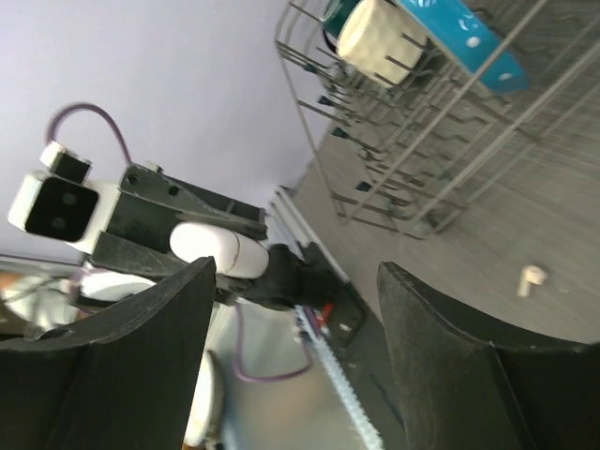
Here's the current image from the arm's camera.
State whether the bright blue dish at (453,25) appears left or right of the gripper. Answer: Right.
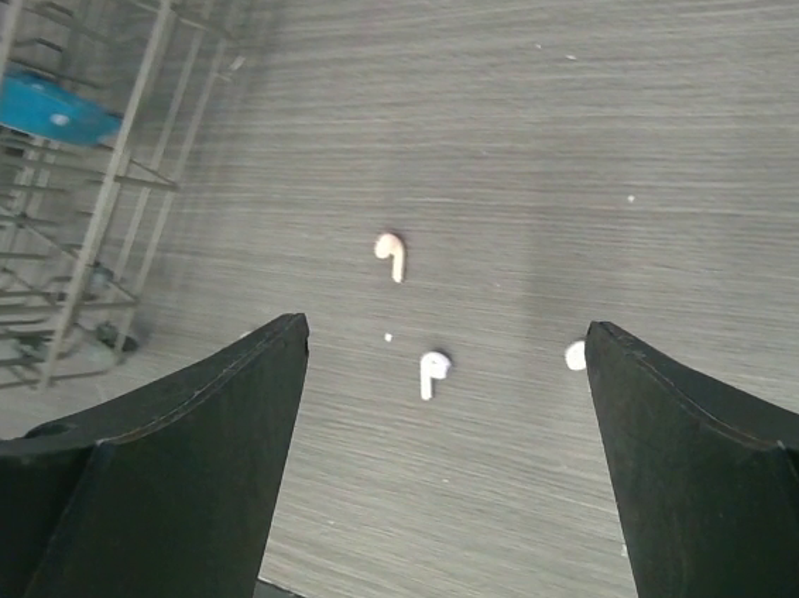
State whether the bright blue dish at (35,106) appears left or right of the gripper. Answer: Left.
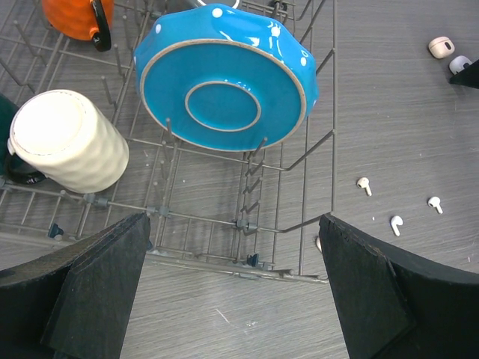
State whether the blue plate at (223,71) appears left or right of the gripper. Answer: Left.
